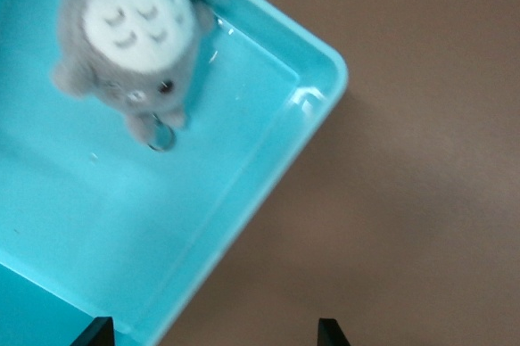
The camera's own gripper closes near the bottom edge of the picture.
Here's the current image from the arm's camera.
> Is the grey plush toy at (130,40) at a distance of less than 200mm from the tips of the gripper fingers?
yes
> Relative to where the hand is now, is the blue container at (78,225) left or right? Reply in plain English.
Relative to my fingers, the blue container at (78,225) is on my left.
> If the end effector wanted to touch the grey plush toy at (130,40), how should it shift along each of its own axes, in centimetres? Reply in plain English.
Measured from the fingertips in the gripper frame, the grey plush toy at (130,40) lies 4.9cm to the left, 15.2cm up and 3.9cm forward.
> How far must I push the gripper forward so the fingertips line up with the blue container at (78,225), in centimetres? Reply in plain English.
The forward distance from the fingertips along the tool axis to the blue container at (78,225) is 15.6cm.
